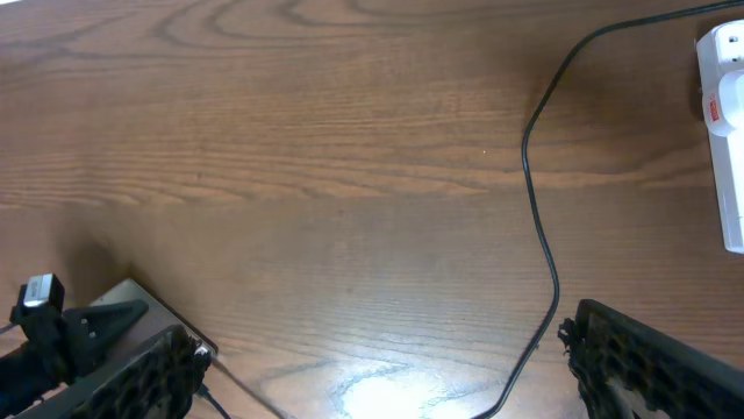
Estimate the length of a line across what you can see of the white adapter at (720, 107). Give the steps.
Actual span: about 16.9 cm
Edges: (720, 26), (720, 215)
Span in pixels = 215 - 26 = 189 px
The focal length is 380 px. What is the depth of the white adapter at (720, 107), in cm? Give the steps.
Depth = focal length * actual span / span in pixels = 380 * 16.9 / 189 = 34.0 cm
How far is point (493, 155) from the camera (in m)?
0.399
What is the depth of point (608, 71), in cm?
38.2
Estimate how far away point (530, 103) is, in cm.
39.7
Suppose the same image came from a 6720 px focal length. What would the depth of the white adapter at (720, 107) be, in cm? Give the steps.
Depth = focal length * actual span / span in pixels = 6720 * 16.9 / 189 = 600.9 cm
